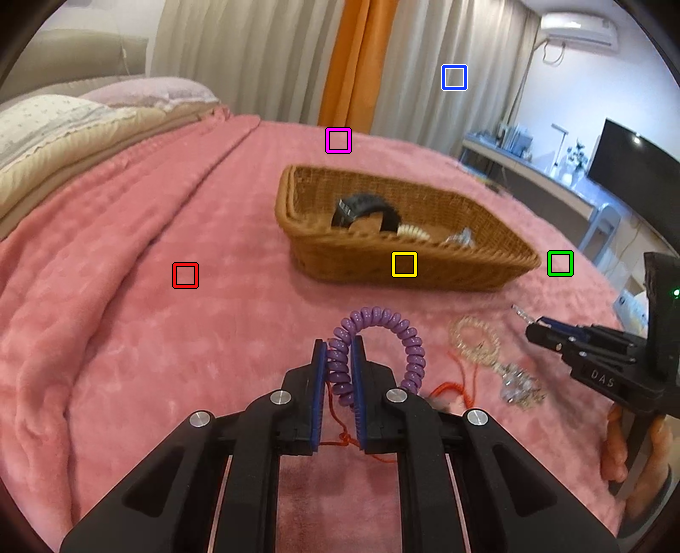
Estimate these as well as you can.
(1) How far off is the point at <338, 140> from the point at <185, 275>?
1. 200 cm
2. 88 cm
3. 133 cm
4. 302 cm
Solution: 2.
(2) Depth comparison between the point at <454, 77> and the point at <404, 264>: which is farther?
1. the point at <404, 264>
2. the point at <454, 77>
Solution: 2.
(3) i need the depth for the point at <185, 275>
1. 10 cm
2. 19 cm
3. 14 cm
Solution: 2.
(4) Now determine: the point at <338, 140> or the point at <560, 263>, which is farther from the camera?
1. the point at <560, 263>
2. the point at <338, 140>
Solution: 2.
